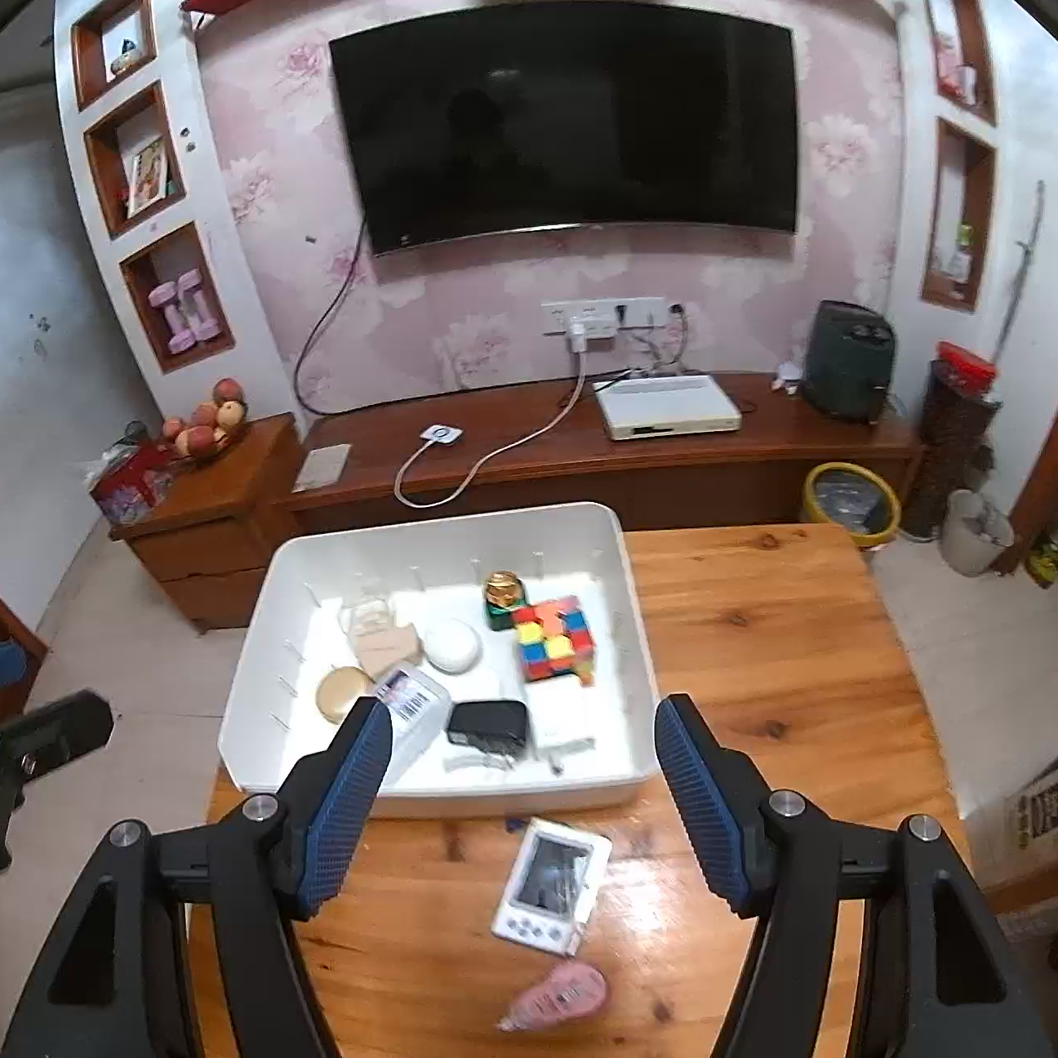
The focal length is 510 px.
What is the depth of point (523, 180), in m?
0.868
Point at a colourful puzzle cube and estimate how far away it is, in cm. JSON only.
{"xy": [556, 643], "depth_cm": 37.1}
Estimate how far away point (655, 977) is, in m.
0.245
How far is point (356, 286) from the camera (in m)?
1.086
